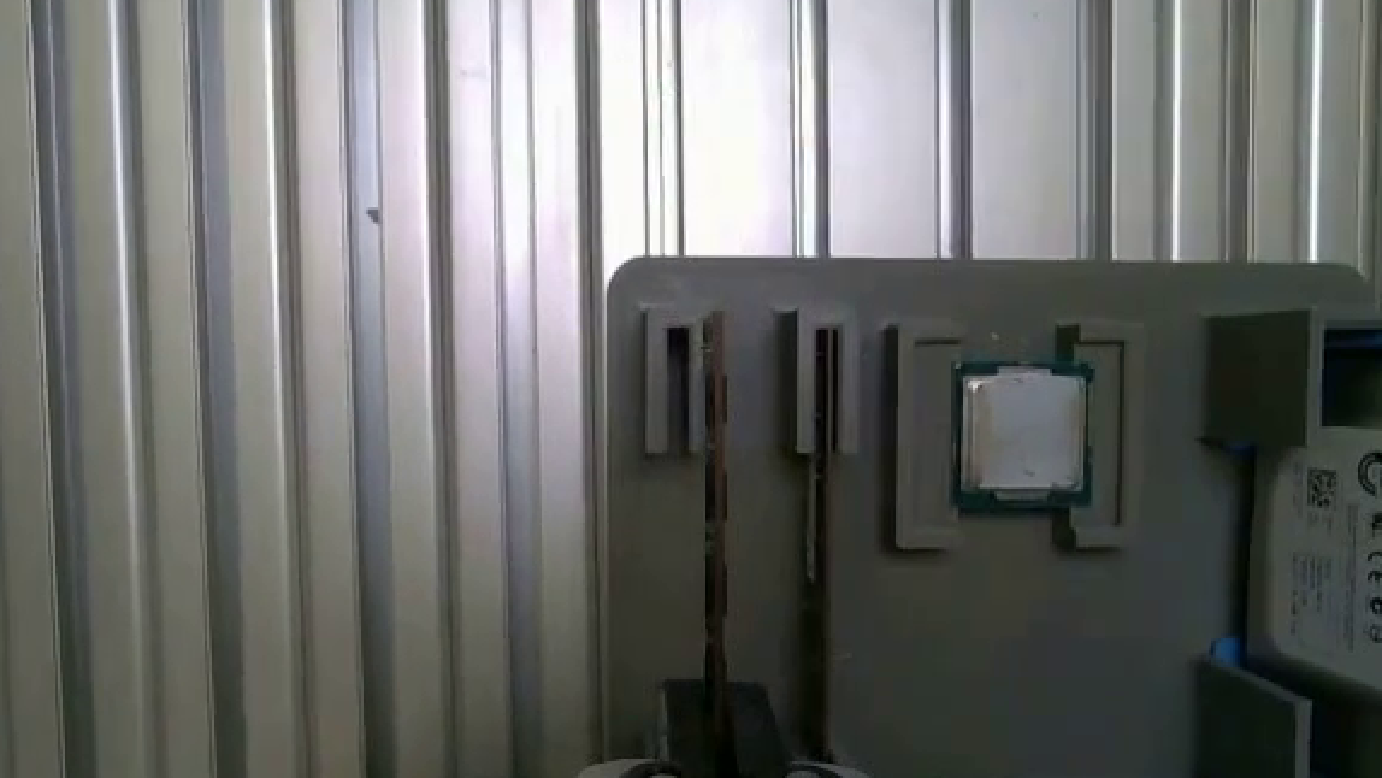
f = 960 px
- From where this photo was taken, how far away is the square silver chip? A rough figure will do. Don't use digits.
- two hundred thirty-eight millimetres
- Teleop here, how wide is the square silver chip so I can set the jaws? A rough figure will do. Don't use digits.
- thirty-two millimetres
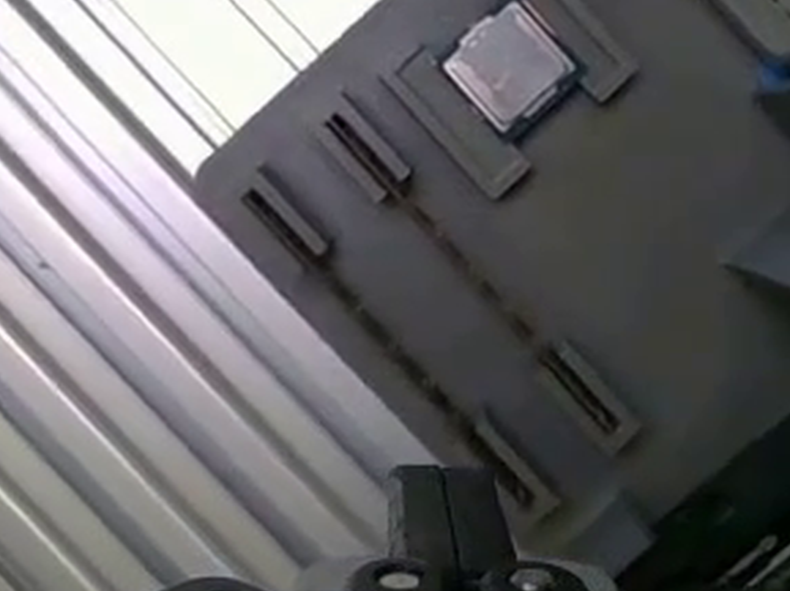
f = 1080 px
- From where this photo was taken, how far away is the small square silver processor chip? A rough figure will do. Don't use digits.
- three hundred fifty-one millimetres
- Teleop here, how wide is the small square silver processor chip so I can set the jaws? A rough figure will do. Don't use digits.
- thirty-three millimetres
